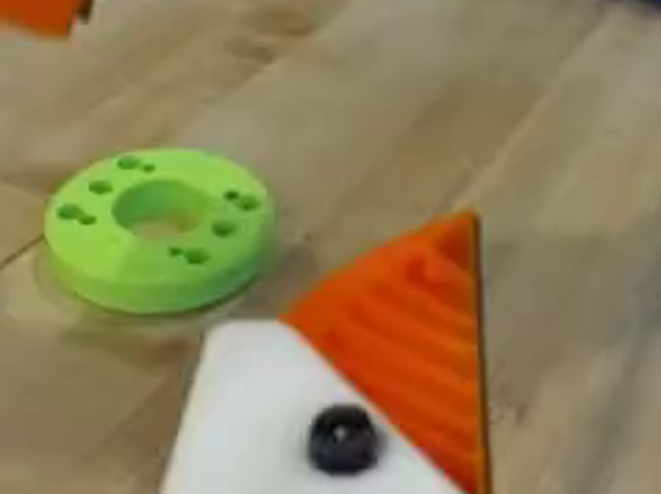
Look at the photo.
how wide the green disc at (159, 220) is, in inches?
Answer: Roughly 3.4 inches.
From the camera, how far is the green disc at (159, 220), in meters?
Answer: Roughly 0.428 meters.
